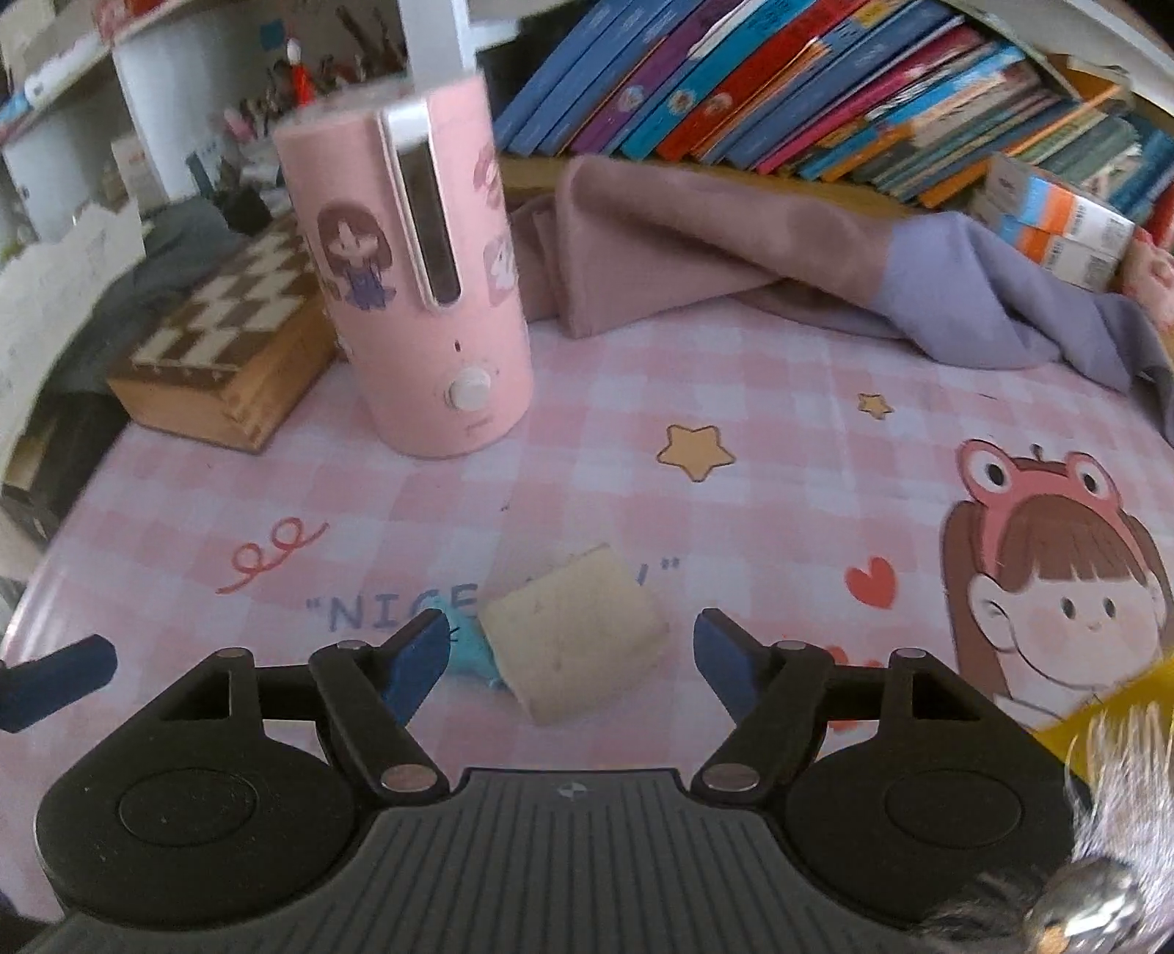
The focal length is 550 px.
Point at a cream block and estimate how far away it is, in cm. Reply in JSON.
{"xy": [580, 639], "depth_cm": 17.1}
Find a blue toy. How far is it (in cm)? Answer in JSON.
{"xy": [473, 654], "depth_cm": 19.2}
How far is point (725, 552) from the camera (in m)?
0.218
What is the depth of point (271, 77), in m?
0.469
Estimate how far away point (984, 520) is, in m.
0.213
